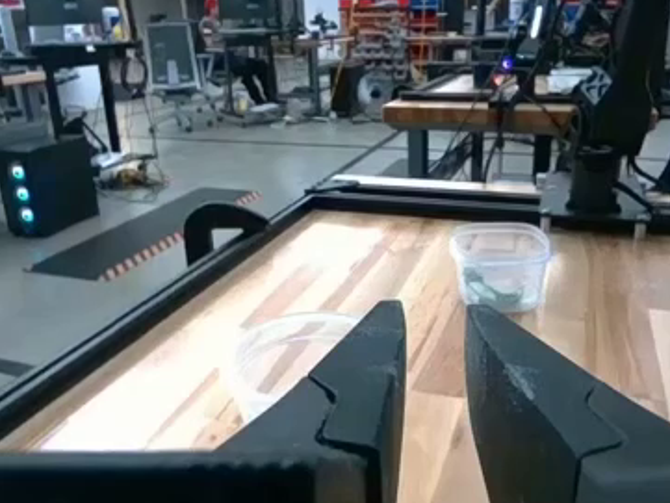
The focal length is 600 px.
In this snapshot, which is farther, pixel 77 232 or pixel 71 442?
pixel 77 232

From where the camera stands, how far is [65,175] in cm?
339.1

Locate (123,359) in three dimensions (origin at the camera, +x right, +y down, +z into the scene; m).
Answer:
(-0.168, 0.086, 0.499)

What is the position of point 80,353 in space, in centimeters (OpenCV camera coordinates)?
(-19.5, 7.8, 48.3)

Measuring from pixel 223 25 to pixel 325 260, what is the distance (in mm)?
4818

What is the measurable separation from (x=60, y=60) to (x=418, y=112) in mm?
2913

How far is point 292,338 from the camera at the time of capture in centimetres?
43.0

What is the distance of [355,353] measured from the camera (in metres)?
0.08

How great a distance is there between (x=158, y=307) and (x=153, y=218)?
305.7cm

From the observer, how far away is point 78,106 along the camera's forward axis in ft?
13.72

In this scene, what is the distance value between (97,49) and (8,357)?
2.36 m

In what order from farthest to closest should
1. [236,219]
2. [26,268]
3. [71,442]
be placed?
[26,268]
[236,219]
[71,442]

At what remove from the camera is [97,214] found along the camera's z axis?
359.1 cm

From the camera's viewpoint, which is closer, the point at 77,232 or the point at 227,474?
the point at 227,474

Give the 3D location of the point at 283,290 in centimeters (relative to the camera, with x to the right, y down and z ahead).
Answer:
(-5.0, 3.8, 60.1)

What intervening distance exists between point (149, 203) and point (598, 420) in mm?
3845

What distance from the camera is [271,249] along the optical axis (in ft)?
2.32

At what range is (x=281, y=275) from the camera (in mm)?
635

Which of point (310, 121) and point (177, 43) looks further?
point (310, 121)

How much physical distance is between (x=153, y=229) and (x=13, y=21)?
161.1 cm

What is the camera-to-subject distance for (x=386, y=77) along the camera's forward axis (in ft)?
14.90

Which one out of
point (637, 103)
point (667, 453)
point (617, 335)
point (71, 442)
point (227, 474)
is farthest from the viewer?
point (637, 103)

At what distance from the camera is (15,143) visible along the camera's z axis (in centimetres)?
346.5
